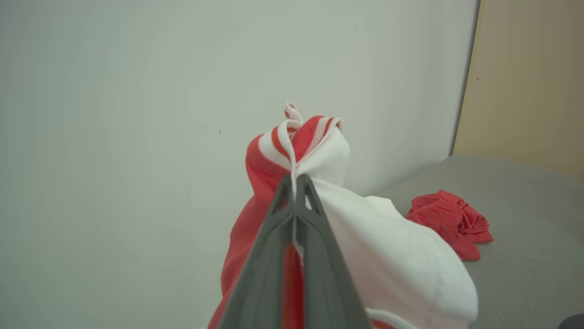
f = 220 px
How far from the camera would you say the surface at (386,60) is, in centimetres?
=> Around 77.8 cm.
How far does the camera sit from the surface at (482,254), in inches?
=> Around 17.4 in.
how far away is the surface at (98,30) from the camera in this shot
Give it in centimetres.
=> Around 32.9 cm.
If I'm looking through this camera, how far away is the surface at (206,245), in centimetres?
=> Around 53.8 cm.
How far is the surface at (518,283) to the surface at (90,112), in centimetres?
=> Around 80.5 cm.
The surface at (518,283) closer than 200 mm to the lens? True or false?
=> False.
